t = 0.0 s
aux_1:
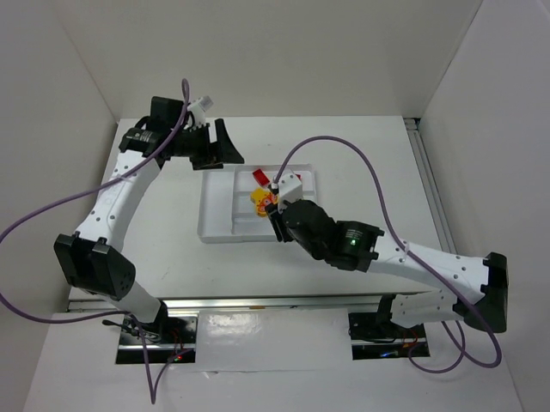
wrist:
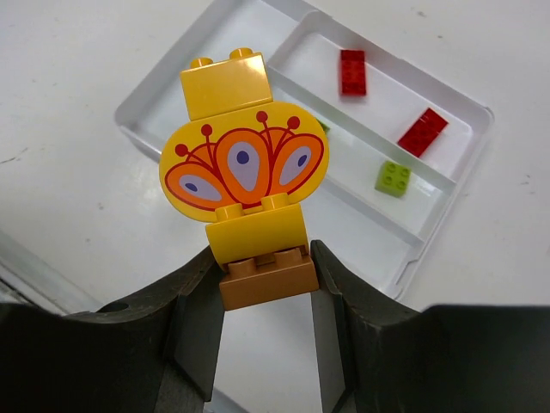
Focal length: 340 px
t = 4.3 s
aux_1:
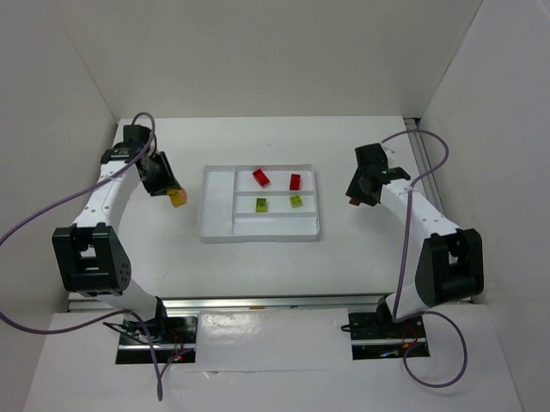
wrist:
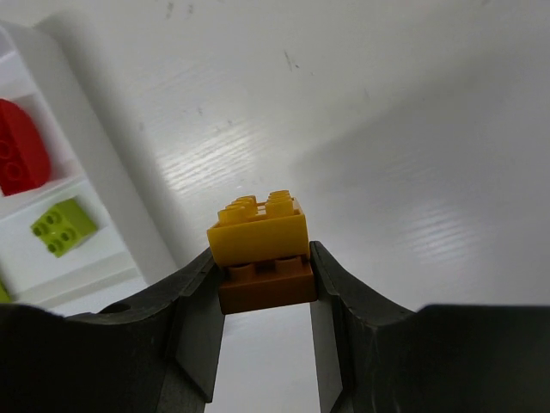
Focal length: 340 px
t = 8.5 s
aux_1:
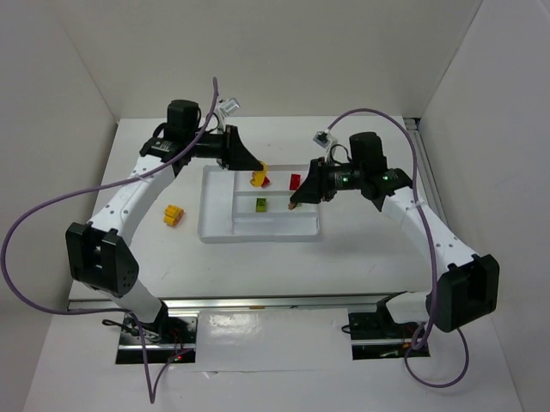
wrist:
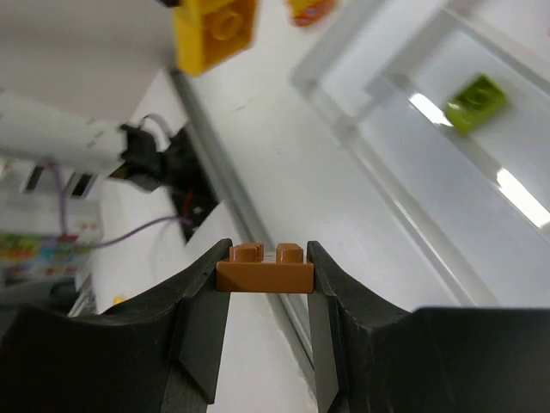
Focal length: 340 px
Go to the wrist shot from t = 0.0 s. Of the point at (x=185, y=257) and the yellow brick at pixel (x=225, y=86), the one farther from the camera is the point at (x=185, y=257).
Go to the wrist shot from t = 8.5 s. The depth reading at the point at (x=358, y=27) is 16 inches.
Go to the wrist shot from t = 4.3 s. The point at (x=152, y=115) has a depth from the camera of 9 inches.
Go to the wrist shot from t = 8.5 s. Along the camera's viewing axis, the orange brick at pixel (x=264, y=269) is 4 inches out.
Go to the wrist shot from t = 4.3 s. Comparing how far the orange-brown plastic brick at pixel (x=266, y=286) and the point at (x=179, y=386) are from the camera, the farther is the orange-brown plastic brick at pixel (x=266, y=286).
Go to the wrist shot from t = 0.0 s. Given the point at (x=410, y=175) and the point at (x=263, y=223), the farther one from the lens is the point at (x=410, y=175).
